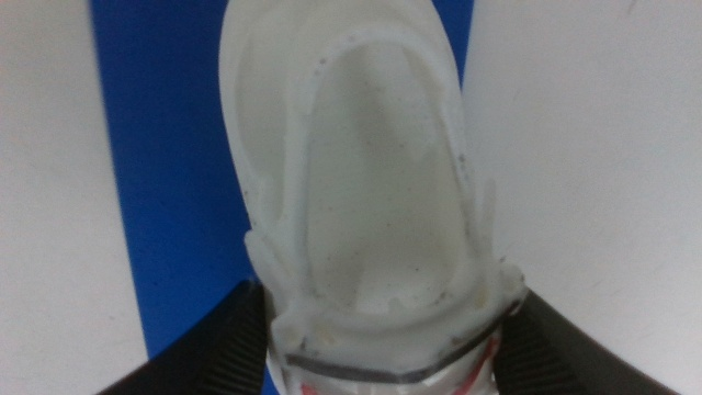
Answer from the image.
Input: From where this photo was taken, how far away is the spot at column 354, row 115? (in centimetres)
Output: 12.9cm
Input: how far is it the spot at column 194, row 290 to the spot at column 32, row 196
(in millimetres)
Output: 58mm
